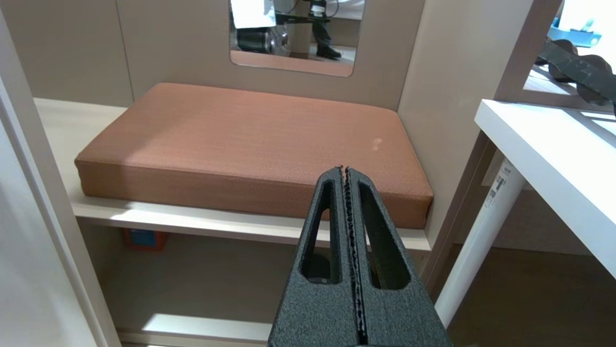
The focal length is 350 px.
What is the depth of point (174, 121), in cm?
77.6
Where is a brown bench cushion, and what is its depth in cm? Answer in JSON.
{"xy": [242, 135], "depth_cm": 76.4}
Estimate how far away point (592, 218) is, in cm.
29.4
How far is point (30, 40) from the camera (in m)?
0.918
